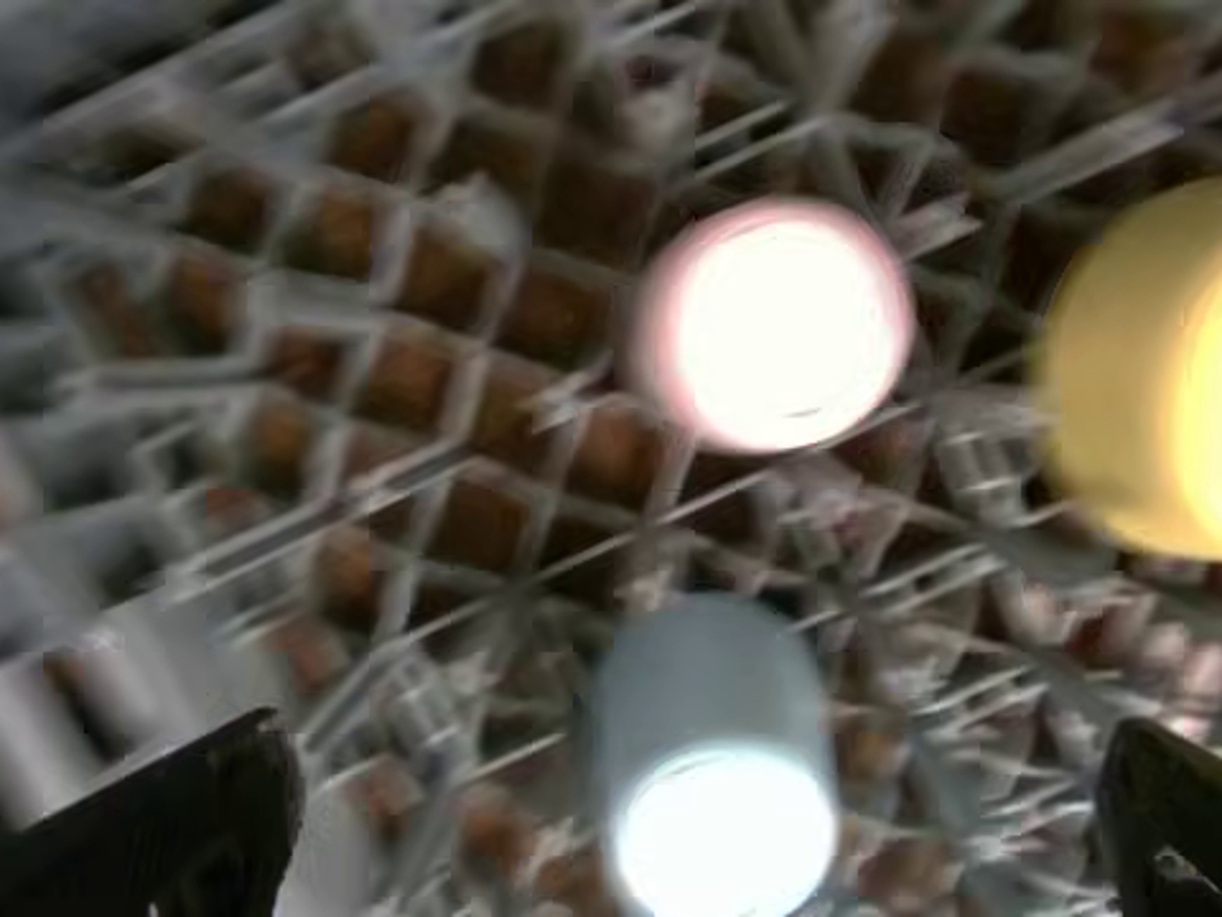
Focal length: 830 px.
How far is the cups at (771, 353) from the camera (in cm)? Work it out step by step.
Real span ≈ 5.8 cm
Opposite edges: (771, 197), (771, 452)
Span in pixels = 452 − 197 = 255 px
Depth = focal length × real span / span in pixels = 830 × 5.8 / 255 = 18.9 cm
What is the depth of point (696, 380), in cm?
19.2
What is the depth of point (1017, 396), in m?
0.220
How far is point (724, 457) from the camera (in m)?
0.293
